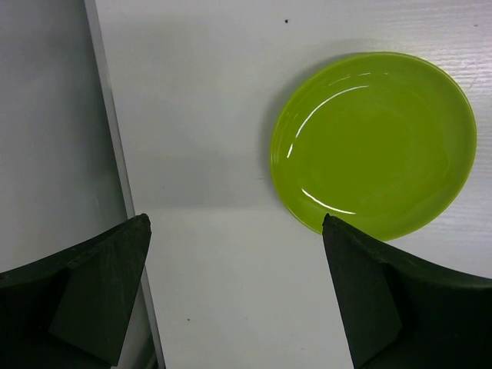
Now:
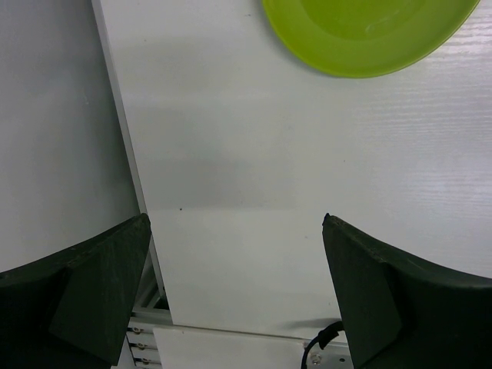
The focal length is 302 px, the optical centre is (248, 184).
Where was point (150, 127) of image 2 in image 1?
[163, 254]
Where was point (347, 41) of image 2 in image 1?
[344, 210]
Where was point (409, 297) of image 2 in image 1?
on the gripper
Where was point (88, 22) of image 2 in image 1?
[105, 146]
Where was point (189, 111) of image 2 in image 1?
[201, 245]
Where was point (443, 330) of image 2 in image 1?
on the gripper
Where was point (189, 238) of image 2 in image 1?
[195, 343]
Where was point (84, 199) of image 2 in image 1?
hidden
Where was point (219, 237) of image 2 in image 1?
[223, 344]
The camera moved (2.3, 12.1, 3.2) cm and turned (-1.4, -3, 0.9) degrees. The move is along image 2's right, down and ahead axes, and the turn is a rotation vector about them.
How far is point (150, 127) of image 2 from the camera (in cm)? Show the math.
Same point in image 1: (163, 254)
Lens distortion: small
Without the rotation = (163, 254) rotated by (1.4, 3, -0.9) degrees = (181, 247)
Disparity in y = 247 - 127 = 120 px
Pixels from centre = 247 - 184 = 63 px
Depth = (focal length * move down - pixels from centre * move ahead) / disparity = (302 * 12.1 - 63 * 3.2) / 120 = (3654.2 - 201.6) / 120 = 3452.6 / 120 = 28.8 cm
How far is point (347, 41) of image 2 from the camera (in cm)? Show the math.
Same point in image 1: (344, 210)
Lens distortion: small
Without the rotation = (344, 210) rotated by (1.4, 3, -0.9) degrees = (362, 201)
Disparity in y = 201 - 41 = 160 px
Pixels from centre = 201 - 184 = 17 px
Depth = (focal length * move down - pixels from centre * move ahead) / disparity = (302 * 12.1 - 17 * 3.2) / 160 = (3654.2 - 54.4) / 160 = 3599.8 / 160 = 22.5 cm
